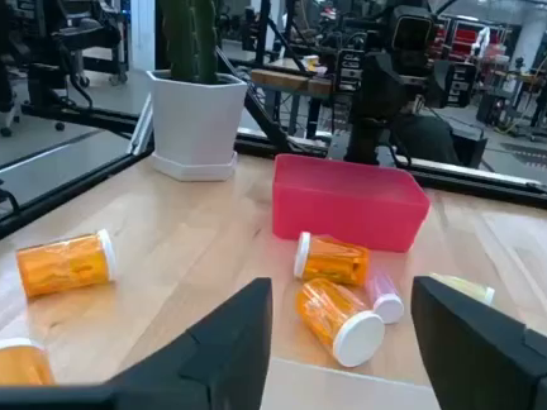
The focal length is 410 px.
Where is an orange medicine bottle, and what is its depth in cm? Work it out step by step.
Pixel: (342, 322)
Edge pixels: (304, 284), (373, 353)
Apparent size = √((373 − 304)² + (353 − 284)²) = 98 px
Actual size ≈ 7.8 cm
Depth = focal length × actual size / apparent size = 410 × 7.8 / 98 = 32.6 cm
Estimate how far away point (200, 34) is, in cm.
54.6
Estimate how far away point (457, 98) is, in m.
0.537
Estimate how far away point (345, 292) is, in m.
0.332
